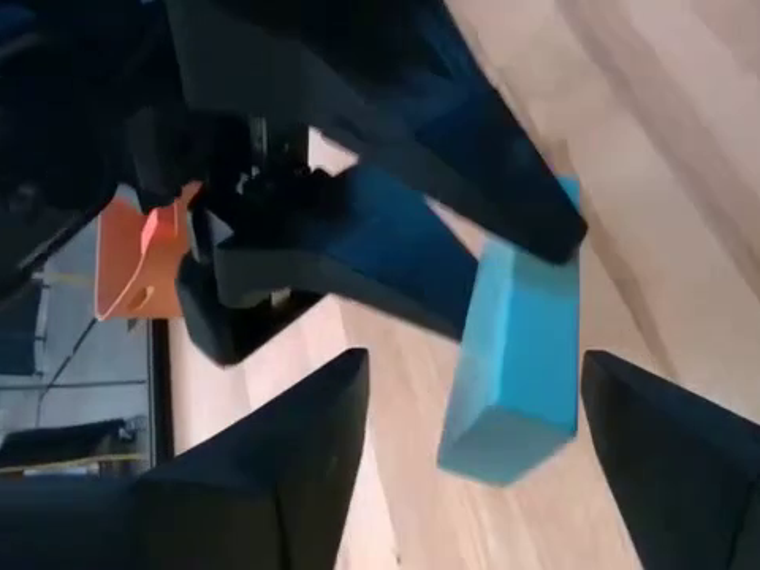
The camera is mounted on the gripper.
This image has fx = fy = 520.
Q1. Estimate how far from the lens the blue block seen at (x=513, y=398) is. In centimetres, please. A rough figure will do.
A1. 7 centimetres

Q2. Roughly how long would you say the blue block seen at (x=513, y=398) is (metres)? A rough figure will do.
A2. 0.04 metres

